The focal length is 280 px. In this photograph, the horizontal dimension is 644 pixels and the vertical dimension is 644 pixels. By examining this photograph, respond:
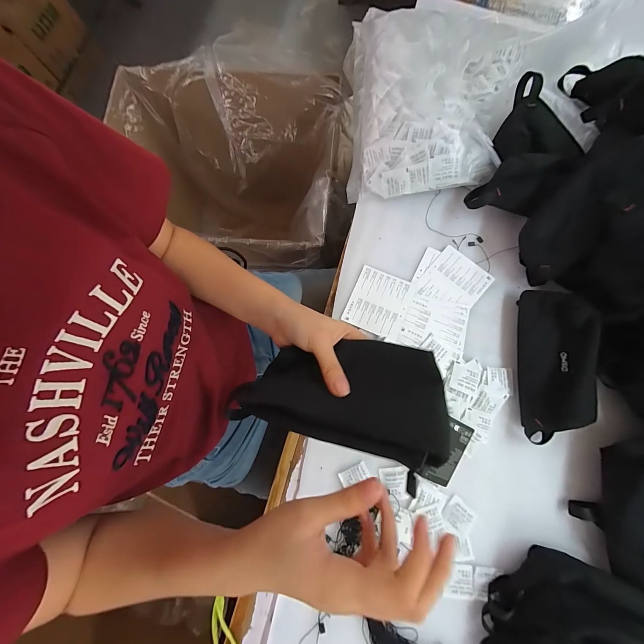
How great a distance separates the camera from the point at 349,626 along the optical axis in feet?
1.192

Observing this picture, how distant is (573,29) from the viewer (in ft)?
1.502

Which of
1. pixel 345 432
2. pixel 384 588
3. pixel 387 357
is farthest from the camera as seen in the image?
pixel 387 357

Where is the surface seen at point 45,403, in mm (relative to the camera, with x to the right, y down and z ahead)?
(-191, 57, 195)

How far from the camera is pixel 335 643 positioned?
0.359 m

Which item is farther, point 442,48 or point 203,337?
point 442,48

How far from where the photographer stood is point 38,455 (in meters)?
0.185

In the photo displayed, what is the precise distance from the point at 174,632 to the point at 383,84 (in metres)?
1.435

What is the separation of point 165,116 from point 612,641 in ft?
4.351

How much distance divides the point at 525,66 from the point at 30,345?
2.248 feet

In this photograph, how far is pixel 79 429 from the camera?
0.207m

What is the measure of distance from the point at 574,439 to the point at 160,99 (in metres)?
1.191

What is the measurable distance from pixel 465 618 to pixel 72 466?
19.23 inches

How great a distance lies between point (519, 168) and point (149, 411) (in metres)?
0.565

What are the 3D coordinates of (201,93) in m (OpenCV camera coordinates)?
(-0.346, -0.657, 0.809)

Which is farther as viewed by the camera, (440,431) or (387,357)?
(387,357)

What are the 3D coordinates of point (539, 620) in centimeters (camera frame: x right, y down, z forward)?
(24.9, 34.2, 32.3)

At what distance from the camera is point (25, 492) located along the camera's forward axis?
0.179 meters

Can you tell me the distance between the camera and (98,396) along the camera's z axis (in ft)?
0.722

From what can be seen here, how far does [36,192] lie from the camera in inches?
7.11

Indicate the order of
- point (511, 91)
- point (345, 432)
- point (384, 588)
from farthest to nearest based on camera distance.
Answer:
point (511, 91) > point (345, 432) > point (384, 588)

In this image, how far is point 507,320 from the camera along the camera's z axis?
1.450ft

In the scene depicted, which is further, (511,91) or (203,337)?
(511,91)
